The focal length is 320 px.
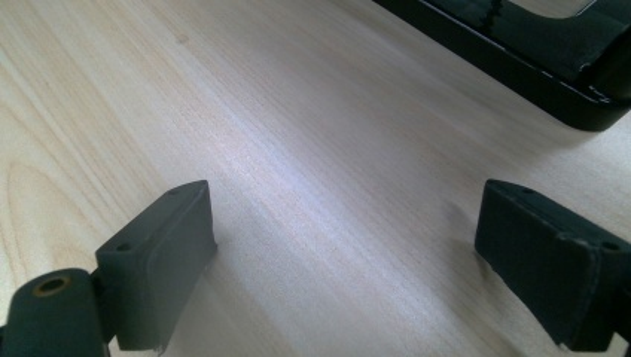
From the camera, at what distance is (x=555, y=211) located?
7.0cm

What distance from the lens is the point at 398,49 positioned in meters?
0.142

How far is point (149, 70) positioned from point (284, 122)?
0.222 feet

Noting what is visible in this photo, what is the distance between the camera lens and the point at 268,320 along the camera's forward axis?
93 mm

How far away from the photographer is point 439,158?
11.6cm

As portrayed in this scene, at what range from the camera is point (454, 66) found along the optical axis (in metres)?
0.136

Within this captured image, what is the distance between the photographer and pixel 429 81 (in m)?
0.133

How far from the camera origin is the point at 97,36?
0.152 meters

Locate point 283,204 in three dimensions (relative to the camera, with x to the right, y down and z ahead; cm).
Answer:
(-1.1, 0.9, 11.0)

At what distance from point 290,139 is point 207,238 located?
0.049 metres

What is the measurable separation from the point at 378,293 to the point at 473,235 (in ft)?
0.119

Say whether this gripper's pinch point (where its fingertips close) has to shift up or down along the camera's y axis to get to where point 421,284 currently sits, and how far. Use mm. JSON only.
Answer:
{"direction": "down", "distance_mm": 25}

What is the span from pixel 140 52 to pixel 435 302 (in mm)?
156

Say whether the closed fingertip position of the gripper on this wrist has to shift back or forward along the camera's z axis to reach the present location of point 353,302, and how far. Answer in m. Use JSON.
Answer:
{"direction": "back", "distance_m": 0.018}

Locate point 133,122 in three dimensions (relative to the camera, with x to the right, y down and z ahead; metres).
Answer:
(-0.072, -0.022, 0.127)

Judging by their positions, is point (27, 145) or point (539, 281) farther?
point (27, 145)

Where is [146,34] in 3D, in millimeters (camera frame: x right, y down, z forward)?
(-79, -67, 151)

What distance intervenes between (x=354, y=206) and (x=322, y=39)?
82mm

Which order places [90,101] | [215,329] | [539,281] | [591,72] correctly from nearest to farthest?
[539,281], [215,329], [591,72], [90,101]

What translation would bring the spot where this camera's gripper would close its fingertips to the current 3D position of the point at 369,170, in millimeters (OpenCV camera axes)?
(10, -9, 2)

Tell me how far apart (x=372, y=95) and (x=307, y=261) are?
71 millimetres

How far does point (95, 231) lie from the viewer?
107 mm

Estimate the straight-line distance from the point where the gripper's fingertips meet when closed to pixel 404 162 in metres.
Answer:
0.026

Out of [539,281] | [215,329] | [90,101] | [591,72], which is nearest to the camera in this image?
[539,281]

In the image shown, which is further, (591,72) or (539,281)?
(591,72)

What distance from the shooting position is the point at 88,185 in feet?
0.378

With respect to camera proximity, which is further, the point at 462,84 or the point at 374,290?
the point at 462,84
